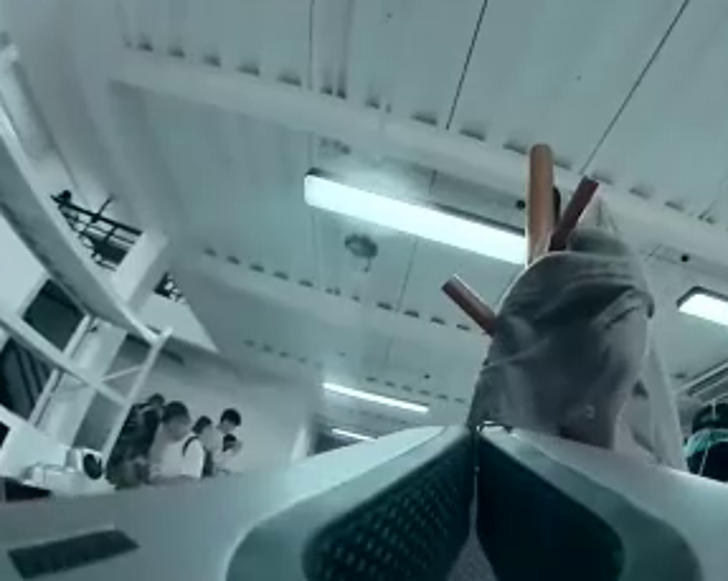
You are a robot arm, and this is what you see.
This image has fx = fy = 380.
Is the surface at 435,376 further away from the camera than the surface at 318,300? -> Yes
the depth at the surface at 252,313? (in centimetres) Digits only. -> 437
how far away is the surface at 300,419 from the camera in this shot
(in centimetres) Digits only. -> 598
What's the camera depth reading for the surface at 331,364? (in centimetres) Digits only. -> 499
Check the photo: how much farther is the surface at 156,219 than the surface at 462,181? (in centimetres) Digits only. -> 101
